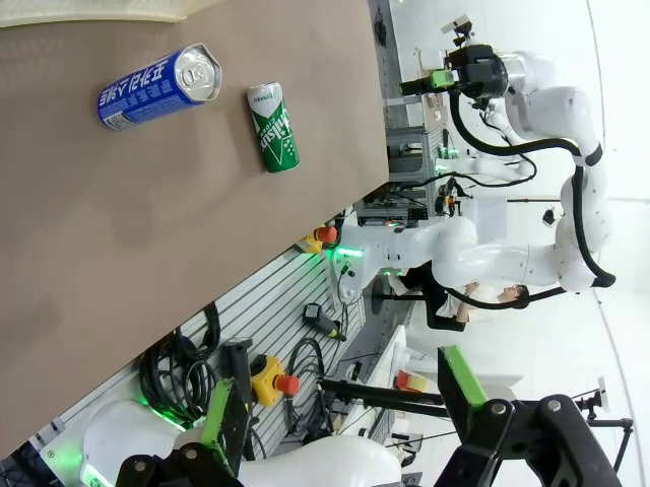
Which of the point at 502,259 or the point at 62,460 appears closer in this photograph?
the point at 62,460

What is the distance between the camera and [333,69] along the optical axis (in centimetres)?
71.9

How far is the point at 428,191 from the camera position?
2.659 meters

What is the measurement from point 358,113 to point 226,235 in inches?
21.30

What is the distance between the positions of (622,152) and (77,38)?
15.524ft

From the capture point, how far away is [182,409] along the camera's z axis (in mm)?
492

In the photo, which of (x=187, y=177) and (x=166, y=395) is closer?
(x=187, y=177)

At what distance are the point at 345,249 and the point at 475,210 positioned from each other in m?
1.931

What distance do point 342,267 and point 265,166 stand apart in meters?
0.576

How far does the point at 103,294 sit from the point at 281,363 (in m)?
0.608

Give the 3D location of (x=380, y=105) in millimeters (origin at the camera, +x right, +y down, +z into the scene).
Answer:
(139, -460, 995)

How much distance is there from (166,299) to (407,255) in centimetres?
75.3

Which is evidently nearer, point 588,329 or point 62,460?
point 62,460

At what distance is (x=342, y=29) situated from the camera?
74.6 centimetres

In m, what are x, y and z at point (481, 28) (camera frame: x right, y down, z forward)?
(1.703, -2.673, 3.356)

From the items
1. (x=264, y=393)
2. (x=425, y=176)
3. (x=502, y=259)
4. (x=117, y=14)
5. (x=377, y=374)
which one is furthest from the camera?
(x=425, y=176)

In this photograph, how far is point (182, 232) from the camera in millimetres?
411

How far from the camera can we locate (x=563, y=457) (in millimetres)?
74

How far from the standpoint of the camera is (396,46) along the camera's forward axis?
155.21 inches

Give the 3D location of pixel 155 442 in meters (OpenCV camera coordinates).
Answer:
(-0.242, 0.246, 0.420)

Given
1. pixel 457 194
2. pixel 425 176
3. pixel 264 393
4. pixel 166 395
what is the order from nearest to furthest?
1. pixel 166 395
2. pixel 264 393
3. pixel 425 176
4. pixel 457 194

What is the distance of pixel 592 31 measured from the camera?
8.916ft

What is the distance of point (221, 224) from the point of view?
1.551 feet
